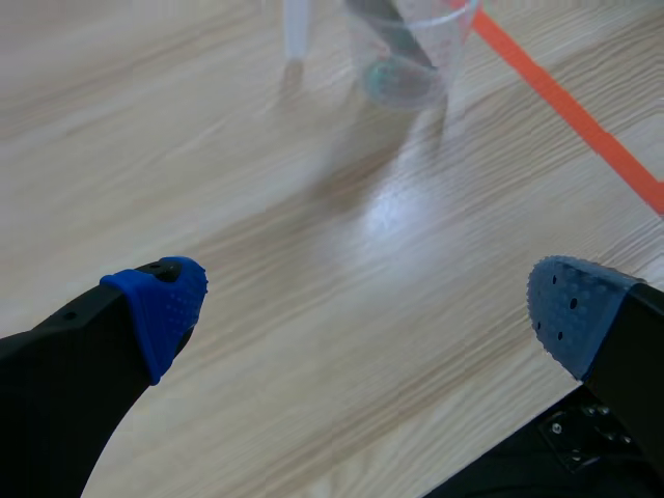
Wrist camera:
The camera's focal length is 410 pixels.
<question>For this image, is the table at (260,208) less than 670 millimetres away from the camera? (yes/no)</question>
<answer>yes</answer>
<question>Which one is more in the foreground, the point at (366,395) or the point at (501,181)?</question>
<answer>point at (366,395)</answer>
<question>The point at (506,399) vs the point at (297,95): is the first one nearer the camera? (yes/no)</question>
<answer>yes</answer>
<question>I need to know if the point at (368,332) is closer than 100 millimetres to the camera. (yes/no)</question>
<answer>no</answer>
